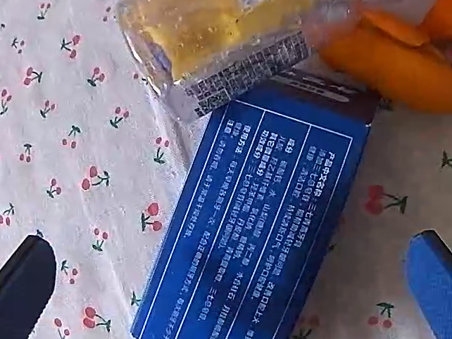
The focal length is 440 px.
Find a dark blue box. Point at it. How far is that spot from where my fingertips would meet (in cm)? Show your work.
Where the fingertips would meet: pixel (229, 232), depth ≈ 13.1 cm
Dark blue box: pixel (257, 214), depth ≈ 14.4 cm
Forward = object depth − fingertip depth = 14.4 − 13.1 = 1.3 cm
Right of the fingertips ≈ 0.9 cm
Down from the fingertips ≈ -0.3 cm
Straight-line distance = √(forward² + right² + down²) = √(1.3² + 0.9² + (-0.3)²) = 1.6 cm
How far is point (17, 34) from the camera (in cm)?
27.0
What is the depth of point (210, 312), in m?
0.14
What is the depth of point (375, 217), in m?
0.17
